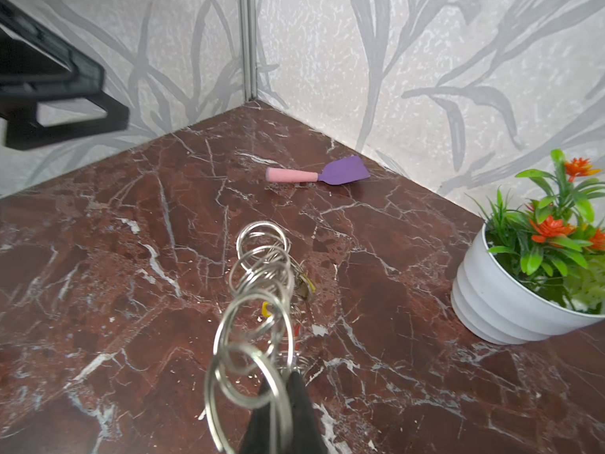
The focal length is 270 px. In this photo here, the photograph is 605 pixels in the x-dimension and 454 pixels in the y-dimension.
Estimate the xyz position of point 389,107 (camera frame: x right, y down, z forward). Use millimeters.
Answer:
(176, -229, 571)

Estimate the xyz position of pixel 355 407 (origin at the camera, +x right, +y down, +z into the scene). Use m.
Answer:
(0.056, 0.184, 0.294)

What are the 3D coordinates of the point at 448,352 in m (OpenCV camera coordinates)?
(0.179, 0.145, 0.347)

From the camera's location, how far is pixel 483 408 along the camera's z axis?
0.310 metres

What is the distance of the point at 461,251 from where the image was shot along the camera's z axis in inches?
18.11

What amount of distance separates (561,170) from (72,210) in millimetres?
667

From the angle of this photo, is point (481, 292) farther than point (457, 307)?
No

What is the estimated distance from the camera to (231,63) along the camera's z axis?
738 millimetres

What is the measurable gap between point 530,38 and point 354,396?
0.501m

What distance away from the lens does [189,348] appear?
1.019 feet

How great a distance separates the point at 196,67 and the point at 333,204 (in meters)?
0.506

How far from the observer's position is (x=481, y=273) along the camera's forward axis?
314mm

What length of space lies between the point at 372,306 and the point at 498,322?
0.450ft

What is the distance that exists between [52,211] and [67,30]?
0.320 m

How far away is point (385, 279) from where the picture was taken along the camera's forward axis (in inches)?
16.06

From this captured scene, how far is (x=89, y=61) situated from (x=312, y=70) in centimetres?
60.1

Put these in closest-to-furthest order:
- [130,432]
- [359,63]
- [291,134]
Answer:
[130,432], [359,63], [291,134]

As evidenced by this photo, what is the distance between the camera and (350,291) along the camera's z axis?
38.8cm

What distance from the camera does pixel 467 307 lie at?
350 mm

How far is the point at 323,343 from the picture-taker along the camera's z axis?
33.4cm

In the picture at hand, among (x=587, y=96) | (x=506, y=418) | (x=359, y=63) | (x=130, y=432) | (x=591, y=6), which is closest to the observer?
(x=130, y=432)

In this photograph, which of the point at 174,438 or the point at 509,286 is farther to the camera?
the point at 509,286

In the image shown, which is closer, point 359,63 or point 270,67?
point 359,63
